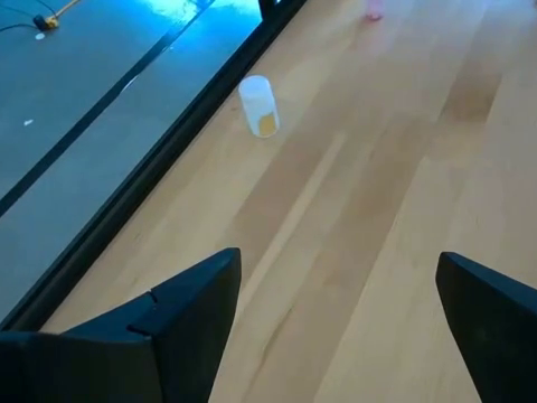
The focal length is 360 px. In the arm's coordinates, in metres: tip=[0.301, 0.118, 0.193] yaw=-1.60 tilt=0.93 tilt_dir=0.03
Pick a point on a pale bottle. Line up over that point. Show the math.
Pale bottle: at (257, 105)
Where the gripper would land: (341, 374)
Offset right in the image ≈ -0.073 m
Offset up in the image ≈ 0.243 m
Image right, in the arm's axes = (cos(yaw), sin(yaw)) = (cos(-1.60), sin(-1.60)) = (-0.029, -1.000)
Image up, in the arm's axes = (-sin(yaw), cos(yaw)) = (1.000, -0.029)
Move = offset right × image right + offset up × image up = -0.073 × (-0.029, -1.000) + 0.243 × (1.000, -0.029) = (0.245, 0.066) m
New position = tip + move = (0.301, 0.118) + (0.245, 0.066) = (0.546, 0.184) m
Length of the move = √(0.245² + 0.066²) = 0.254 m
Lined up already (within 0.02 m)? 0.254 ≥ 0.02, so no
